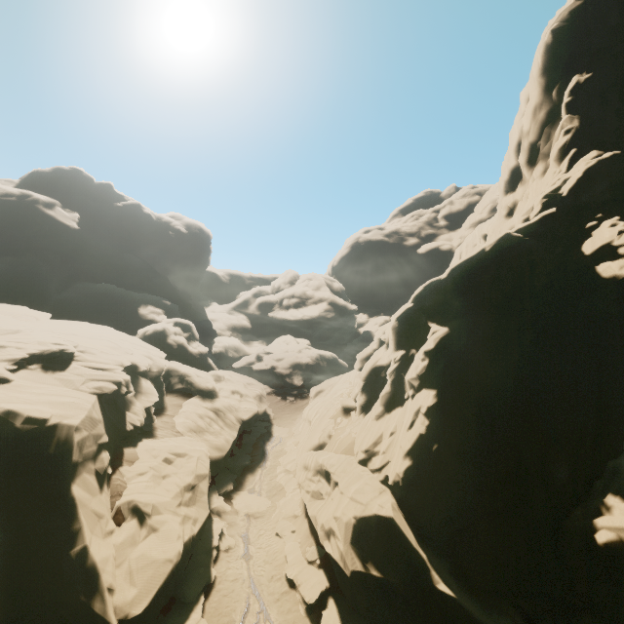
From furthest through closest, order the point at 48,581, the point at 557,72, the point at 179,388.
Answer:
the point at 179,388
the point at 557,72
the point at 48,581

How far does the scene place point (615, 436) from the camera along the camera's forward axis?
12.1 meters

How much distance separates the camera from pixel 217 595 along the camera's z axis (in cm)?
1525

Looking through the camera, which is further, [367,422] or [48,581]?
[367,422]

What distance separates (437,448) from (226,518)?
1522 centimetres

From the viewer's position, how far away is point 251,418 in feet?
104

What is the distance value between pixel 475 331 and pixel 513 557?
30.7 ft

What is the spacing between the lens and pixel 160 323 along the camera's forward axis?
39.8 metres

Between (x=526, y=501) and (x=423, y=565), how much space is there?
17.0 feet

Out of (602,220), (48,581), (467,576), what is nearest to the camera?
(48,581)

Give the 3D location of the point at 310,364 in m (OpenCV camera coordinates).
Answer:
(-0.24, 8.58, 51.34)

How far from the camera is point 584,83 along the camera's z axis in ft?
62.2

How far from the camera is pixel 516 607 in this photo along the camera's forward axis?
12844 mm

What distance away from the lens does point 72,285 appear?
45375 millimetres

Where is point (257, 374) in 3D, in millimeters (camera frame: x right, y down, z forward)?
(-9160, 10645, 52812)

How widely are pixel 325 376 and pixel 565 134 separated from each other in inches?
1724

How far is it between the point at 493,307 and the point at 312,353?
39.4 meters

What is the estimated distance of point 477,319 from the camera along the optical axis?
16.0m

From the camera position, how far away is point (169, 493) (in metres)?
17.1

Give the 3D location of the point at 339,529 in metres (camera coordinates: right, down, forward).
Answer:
(1.40, 10.98, 15.72)

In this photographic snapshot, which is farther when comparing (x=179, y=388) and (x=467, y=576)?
(x=179, y=388)

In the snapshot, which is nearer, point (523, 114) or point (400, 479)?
point (400, 479)

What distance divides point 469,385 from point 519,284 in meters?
6.20
